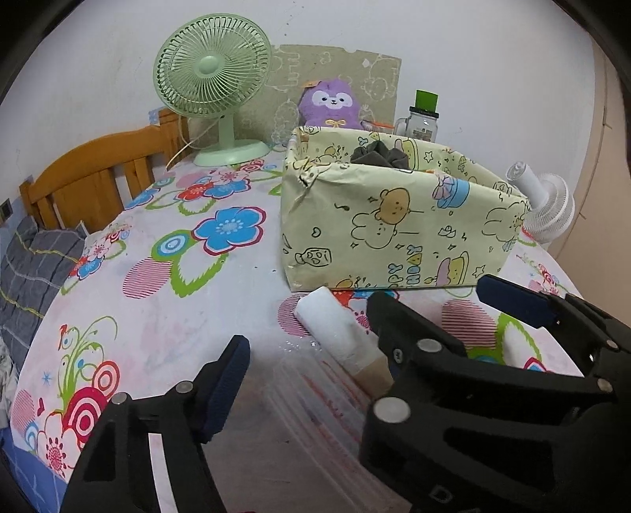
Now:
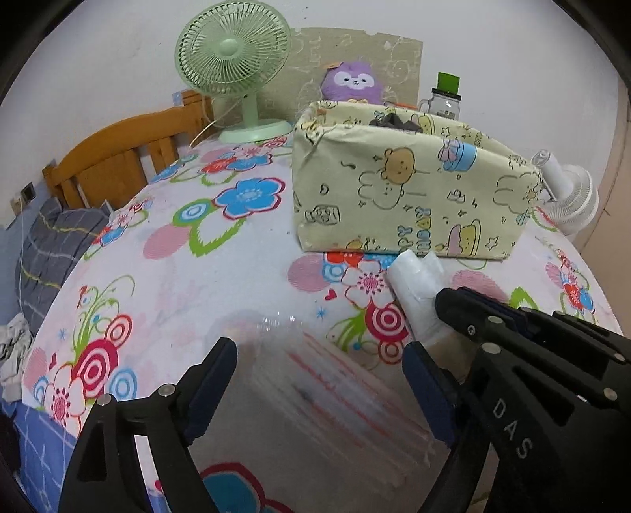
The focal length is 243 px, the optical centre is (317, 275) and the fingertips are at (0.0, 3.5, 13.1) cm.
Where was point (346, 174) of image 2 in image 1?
[339, 216]
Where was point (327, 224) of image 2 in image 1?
[317, 266]
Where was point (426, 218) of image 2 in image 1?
[417, 254]
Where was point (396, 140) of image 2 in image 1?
[391, 179]
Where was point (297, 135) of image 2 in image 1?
[288, 174]
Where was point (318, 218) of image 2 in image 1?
[308, 260]
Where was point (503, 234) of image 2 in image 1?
[489, 262]
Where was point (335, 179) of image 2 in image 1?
[328, 221]
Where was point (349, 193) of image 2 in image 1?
[341, 235]
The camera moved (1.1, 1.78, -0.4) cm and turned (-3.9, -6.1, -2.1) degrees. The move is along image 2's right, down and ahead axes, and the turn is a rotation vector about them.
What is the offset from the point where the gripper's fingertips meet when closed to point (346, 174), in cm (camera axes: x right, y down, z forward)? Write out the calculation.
Match in image 1: (339, 216)
Lens distortion: too large to triangulate
Depth: about 13.5 cm
Right of the camera: about 1.7 cm
Down from the camera: about -6.0 cm
Offset = (right, down, depth) - fingertips = (1.7, -6.0, 13.5) - (0.0, 3.5, 13.1) = (1.7, -9.5, 0.4) cm
Between the fingers? no
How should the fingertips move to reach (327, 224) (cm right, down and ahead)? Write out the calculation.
Match in image 1: (317, 266)
Lens distortion: small
With the camera's turn undone = (317, 266) rotated by (3.9, 6.1, 2.1) degrees = (344, 250)
Disparity in y = 250 - 224 = 26 px
Pixels from centre = 250 - 275 = -25 px
Depth = (focal length * move down - pixels from centre * move ahead) / disparity = (243 * 1.78 - (-25) * (-0.4)) / 26 = (432.54 - 10) / 26 = 422.54 / 26 = 16.3 cm
Right of the camera = (x - centre x) * depth / focal length = (327 - 317) * 16.3 / 243 = 0.7 cm
Down from the camera = (y - centre y) * depth / focal length = (224 - 275) * 16.3 / 243 = -3.4 cm
Offset = (right, down, depth) - fingertips = (0.7, -3.4, 16.3) - (0.0, 3.5, 13.1) = (0.7, -6.9, 3.2) cm
Between the fingers? no
